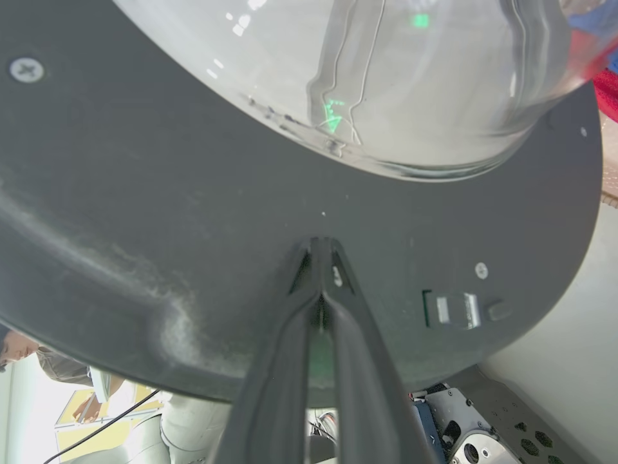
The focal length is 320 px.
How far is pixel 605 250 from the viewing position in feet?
1.437

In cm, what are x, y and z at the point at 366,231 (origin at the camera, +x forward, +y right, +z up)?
(14.8, 2.7, 0.1)

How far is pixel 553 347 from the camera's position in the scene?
493 mm

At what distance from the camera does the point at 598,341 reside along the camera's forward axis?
17.44 inches

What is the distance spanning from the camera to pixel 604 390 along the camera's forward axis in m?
0.430

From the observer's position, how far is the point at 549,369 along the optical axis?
0.490m

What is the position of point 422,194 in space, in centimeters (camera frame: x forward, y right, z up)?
(16.4, 5.9, 2.0)

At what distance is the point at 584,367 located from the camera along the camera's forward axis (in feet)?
1.491

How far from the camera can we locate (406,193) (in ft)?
0.529

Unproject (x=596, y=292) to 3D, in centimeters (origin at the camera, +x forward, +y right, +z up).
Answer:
(44.8, 42.3, -8.9)

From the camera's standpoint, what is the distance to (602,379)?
1.421 feet

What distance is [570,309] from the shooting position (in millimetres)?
479
